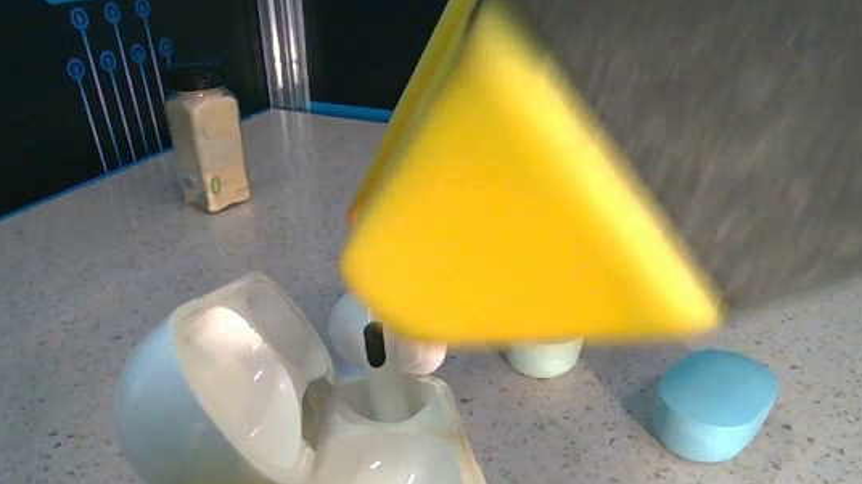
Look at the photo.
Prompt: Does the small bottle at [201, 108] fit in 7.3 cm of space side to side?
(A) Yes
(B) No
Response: (A)

